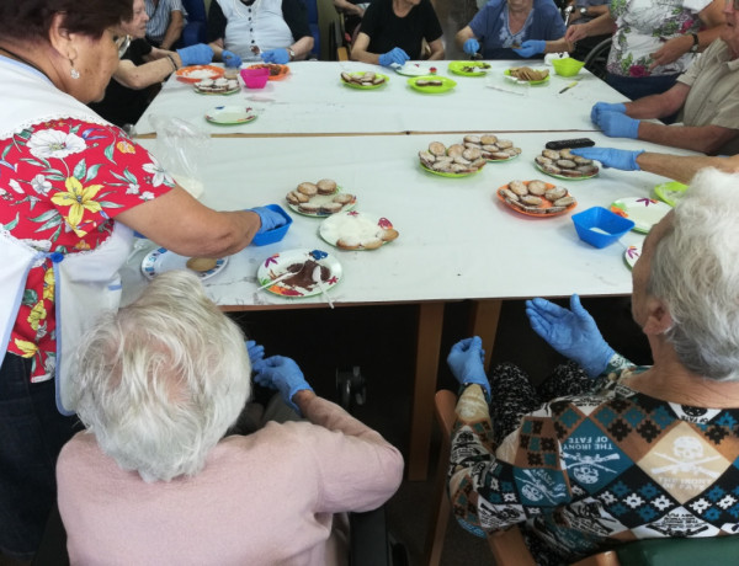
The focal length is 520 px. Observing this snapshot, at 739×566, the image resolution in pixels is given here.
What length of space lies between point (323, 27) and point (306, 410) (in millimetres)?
4516

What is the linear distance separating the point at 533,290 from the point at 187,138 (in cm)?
126

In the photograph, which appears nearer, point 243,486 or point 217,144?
point 243,486

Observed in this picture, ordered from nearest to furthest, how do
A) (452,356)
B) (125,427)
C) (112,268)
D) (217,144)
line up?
(125,427), (112,268), (452,356), (217,144)

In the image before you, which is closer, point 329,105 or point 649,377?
point 649,377

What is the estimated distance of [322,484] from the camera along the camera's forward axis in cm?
87

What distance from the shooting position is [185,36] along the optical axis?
3725mm

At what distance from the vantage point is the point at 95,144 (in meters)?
0.94

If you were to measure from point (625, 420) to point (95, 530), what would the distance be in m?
0.78

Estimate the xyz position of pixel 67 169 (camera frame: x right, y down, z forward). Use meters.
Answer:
(-0.54, -0.20, 0.93)

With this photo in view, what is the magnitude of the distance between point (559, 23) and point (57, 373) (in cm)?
329

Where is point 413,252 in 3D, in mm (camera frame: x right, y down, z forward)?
(120, -83, 1426)

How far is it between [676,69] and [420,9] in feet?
5.08

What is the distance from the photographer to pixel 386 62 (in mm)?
2795

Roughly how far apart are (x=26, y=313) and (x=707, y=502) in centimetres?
122

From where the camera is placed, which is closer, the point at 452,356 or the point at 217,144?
the point at 452,356

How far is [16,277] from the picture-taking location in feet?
3.22

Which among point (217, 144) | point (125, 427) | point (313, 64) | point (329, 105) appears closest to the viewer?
point (125, 427)

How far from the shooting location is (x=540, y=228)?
1.54 m

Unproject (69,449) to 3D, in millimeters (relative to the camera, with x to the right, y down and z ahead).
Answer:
(-465, 259, 802)

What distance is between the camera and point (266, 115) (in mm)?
2238

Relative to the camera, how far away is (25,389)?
43.8 inches

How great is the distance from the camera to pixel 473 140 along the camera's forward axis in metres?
1.95
